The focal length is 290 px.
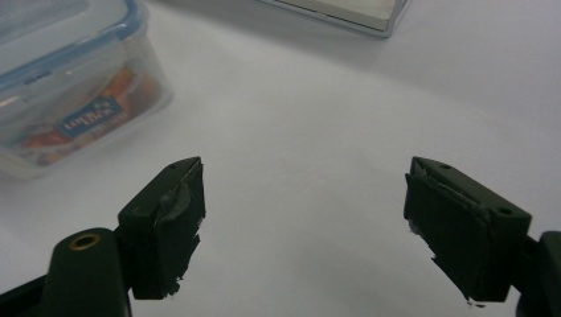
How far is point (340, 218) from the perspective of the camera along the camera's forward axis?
0.161 metres

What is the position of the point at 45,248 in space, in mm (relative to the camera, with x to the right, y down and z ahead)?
(-132, 51, 161)

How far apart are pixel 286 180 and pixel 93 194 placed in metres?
0.119

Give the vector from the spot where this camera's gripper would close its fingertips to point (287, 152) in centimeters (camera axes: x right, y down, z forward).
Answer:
(-0.4, -1.0, 7.2)

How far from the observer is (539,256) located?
61 millimetres

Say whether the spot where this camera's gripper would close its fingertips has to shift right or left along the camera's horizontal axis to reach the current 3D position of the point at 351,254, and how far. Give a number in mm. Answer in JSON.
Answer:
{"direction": "right", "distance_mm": 29}

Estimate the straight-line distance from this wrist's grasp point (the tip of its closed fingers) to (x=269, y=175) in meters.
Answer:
0.067

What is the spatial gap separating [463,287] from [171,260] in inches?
2.93

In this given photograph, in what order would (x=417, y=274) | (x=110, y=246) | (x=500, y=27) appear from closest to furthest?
(x=110, y=246) < (x=417, y=274) < (x=500, y=27)

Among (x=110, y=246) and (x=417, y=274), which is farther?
(x=417, y=274)

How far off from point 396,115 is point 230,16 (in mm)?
169

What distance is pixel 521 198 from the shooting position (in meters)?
0.162

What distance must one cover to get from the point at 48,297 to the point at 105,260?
1.0 centimetres

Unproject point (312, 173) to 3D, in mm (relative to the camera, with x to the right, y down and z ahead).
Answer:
(20, 9, 176)

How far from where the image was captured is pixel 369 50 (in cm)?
22.5

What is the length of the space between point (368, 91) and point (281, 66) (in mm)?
69

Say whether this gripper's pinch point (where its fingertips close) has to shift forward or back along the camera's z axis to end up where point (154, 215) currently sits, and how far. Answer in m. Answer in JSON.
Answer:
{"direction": "back", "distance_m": 0.046}

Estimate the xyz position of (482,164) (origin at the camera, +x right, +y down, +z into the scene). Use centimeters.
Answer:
(12.3, 0.4, 17.3)

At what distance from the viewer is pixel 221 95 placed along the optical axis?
0.211 metres

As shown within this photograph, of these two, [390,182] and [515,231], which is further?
[390,182]

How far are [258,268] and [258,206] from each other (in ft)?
0.112

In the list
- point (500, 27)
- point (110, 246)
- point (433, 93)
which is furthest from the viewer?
point (500, 27)

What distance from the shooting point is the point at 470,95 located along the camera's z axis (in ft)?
0.653

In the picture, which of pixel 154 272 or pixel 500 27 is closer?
pixel 154 272

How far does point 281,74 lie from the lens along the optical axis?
0.218 m

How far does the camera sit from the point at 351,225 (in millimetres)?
159

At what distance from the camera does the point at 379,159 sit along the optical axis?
0.586ft
